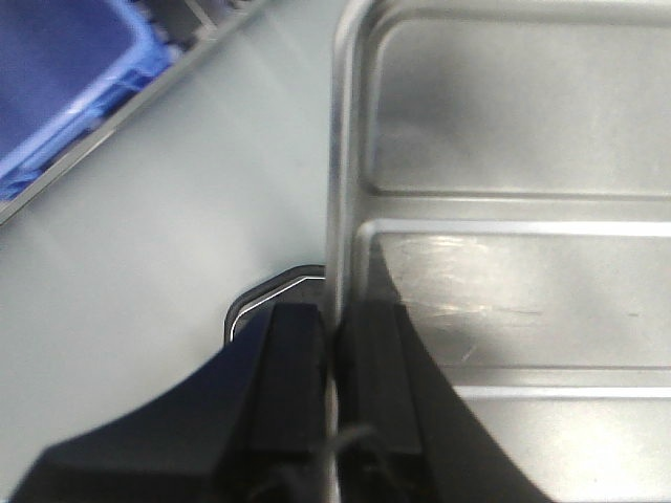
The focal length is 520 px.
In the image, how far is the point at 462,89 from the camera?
0.117m

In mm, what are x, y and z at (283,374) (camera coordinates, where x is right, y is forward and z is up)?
(-6, 85, -24)

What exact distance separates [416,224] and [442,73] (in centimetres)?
3.6

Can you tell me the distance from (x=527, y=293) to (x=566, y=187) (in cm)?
2.9

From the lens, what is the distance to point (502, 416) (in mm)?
145

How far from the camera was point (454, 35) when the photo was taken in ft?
0.363

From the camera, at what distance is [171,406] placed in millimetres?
71

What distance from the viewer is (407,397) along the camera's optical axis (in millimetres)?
78

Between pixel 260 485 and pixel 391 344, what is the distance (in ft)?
0.115

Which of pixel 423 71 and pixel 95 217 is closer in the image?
pixel 423 71

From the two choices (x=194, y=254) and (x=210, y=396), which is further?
(x=194, y=254)

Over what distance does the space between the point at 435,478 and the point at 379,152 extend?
0.078 metres

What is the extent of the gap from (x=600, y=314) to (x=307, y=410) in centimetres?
9.6

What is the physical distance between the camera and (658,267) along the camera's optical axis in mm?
135

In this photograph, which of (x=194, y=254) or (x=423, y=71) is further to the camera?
(x=194, y=254)

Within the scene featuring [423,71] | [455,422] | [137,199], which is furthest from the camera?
[137,199]

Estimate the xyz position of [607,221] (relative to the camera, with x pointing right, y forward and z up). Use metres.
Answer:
(0.071, 0.130, 0.002)

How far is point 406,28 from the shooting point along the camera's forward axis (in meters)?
0.109

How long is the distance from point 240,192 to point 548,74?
818 mm

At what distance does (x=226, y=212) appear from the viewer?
2.991ft

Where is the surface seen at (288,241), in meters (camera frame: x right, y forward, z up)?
(-0.061, 0.917, -0.023)

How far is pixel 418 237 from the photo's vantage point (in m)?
0.130

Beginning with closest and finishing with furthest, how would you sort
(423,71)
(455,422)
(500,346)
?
(455,422)
(423,71)
(500,346)
